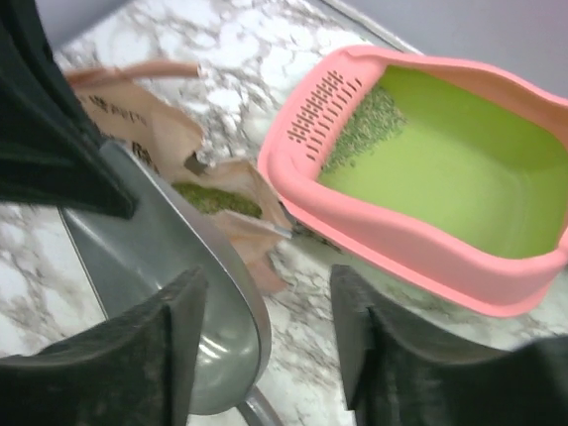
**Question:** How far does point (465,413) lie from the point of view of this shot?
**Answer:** approx. 5.3 centimetres

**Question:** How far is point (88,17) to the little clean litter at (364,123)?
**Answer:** approx. 49.8 centimetres

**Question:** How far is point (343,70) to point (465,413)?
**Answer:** approx. 50.6 centimetres

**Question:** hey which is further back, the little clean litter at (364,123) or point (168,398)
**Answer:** the little clean litter at (364,123)

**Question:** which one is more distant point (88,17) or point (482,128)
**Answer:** point (88,17)

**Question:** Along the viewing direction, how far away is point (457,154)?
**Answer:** approx. 56.8 centimetres

